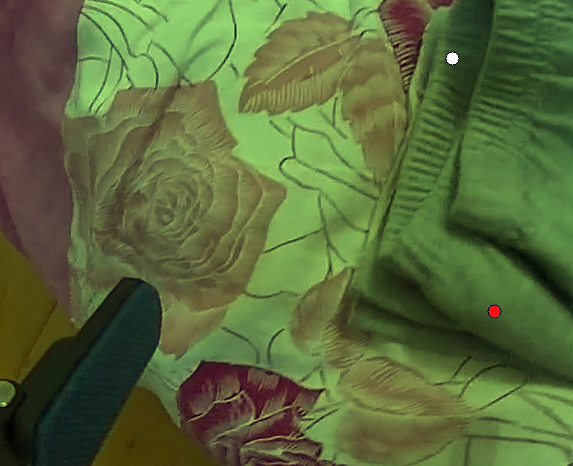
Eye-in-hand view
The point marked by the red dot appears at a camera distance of 15 cm.
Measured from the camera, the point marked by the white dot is 18 cm away.
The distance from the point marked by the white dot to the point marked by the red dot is 9 cm.
